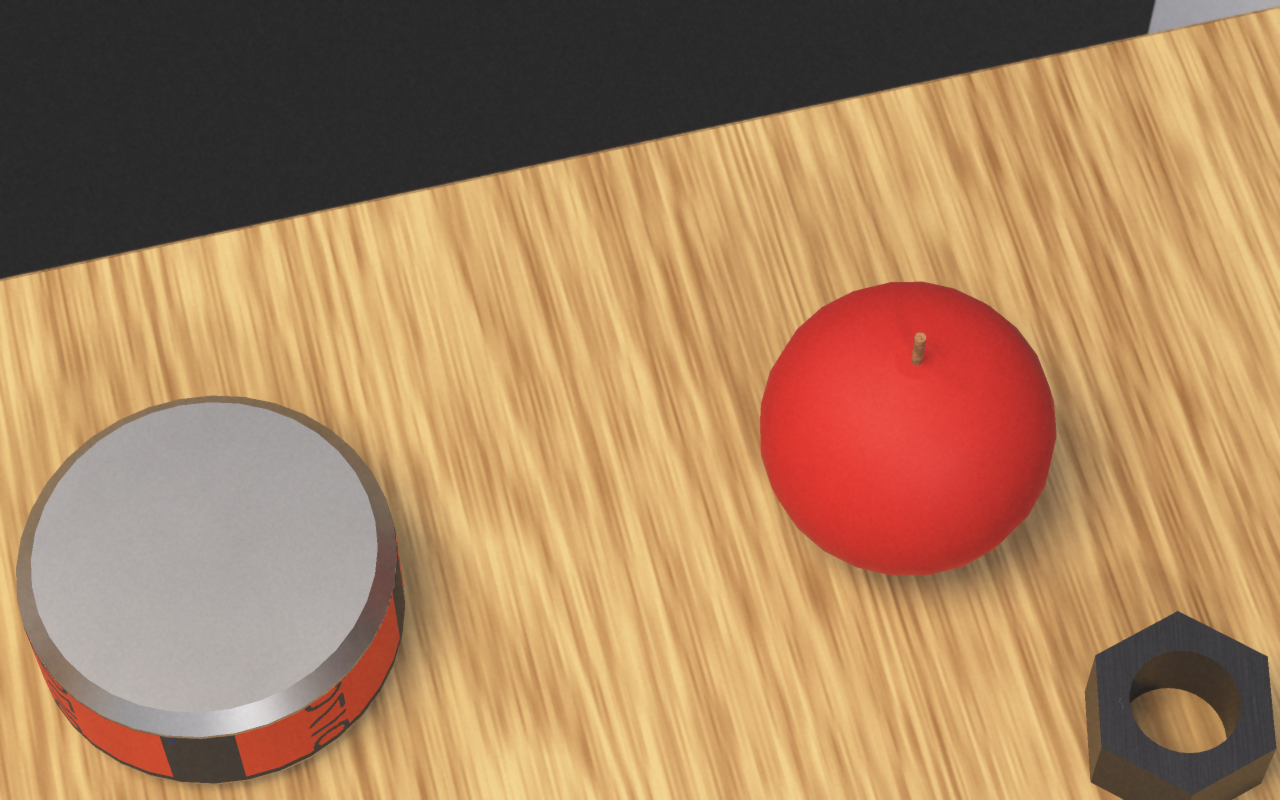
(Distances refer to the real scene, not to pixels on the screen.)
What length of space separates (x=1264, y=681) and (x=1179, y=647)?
0.066 feet

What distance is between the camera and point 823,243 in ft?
2.601

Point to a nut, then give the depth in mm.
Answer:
[1196, 672], 724 mm

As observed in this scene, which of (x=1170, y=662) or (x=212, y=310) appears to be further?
(x=212, y=310)

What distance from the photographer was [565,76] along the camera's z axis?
121.5cm

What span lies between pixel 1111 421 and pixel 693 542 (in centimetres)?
10.5

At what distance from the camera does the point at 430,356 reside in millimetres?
777

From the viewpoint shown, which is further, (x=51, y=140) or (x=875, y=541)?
(x=51, y=140)

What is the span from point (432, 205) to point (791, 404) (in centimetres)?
13.1

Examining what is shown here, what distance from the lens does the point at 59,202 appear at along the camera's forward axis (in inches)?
47.37

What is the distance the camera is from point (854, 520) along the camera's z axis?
0.709 m

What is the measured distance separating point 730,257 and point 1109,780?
16.4 centimetres

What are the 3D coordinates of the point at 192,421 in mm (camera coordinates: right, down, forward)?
(-102, 5, 729)

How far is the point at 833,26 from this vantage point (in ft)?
4.040

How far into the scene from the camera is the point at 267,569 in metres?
0.710

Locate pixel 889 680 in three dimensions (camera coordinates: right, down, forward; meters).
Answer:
(0.057, 0.064, 0.735)

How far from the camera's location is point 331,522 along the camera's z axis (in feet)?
2.350

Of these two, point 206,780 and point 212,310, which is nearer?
point 206,780
